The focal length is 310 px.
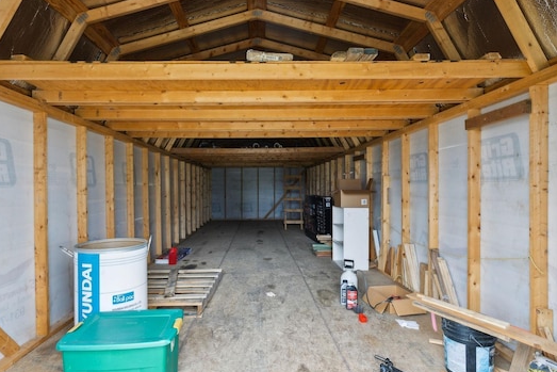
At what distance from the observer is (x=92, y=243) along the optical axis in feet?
9.32

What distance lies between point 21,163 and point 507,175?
4144 millimetres

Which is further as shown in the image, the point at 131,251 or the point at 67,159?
the point at 67,159

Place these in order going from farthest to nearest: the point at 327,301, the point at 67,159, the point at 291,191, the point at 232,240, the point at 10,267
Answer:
the point at 291,191, the point at 232,240, the point at 327,301, the point at 67,159, the point at 10,267

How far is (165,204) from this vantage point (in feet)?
21.9

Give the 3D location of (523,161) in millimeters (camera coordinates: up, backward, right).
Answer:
(188, -2547, 1918)

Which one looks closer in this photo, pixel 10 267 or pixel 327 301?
pixel 10 267

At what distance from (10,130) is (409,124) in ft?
14.6

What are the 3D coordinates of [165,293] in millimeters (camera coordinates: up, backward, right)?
(-1310, -3661, -1376)

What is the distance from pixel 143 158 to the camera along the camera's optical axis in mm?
5401

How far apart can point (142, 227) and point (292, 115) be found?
11.1 feet

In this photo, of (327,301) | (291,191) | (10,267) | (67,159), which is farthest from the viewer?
(291,191)

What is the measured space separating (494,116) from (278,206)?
10.7m

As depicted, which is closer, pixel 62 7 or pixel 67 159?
pixel 62 7

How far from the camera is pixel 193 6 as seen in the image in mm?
3603

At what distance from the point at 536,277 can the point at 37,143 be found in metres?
4.27

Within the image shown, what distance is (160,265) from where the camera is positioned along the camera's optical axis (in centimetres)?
518

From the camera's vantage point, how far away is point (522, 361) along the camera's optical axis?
2393mm

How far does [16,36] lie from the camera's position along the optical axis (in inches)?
96.6

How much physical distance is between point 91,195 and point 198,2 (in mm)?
2610

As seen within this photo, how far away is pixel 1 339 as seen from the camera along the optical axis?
2323 millimetres

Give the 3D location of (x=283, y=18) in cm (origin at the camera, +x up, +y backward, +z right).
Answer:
(209, -396, 6)

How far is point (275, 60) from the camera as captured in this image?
2415 millimetres
